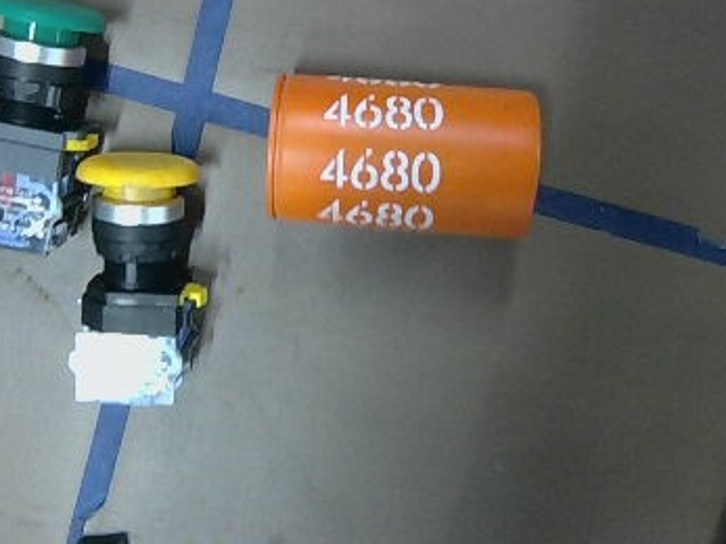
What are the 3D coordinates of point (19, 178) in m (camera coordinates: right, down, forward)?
(-0.107, -0.029, 0.299)

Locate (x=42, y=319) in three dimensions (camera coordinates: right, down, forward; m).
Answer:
(-0.112, 0.016, 0.339)

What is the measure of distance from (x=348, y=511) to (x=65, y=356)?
4.49 inches

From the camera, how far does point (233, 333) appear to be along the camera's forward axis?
13.39 inches

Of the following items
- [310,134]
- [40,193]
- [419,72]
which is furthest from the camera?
[419,72]

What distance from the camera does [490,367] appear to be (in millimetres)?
342

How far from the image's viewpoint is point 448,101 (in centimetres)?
28.5

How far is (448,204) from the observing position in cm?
28.6

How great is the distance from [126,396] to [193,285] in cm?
4.1

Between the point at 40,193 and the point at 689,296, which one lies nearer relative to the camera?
the point at 40,193

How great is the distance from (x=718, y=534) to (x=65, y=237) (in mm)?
249

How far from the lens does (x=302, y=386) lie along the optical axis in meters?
0.344

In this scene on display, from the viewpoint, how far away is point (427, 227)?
0.970ft

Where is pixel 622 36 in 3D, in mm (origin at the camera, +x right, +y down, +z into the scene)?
(86, -78, 319)

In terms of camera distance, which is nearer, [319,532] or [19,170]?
[19,170]

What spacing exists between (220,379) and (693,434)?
0.545ft

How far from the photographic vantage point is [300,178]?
0.283m

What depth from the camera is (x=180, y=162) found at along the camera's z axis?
0.308 meters

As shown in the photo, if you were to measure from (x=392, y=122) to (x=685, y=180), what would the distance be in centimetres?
11.1

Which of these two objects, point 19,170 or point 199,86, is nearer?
point 19,170

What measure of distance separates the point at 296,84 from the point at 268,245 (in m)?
0.067

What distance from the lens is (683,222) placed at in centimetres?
33.1

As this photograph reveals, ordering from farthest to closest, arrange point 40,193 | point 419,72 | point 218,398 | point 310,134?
point 218,398
point 419,72
point 40,193
point 310,134
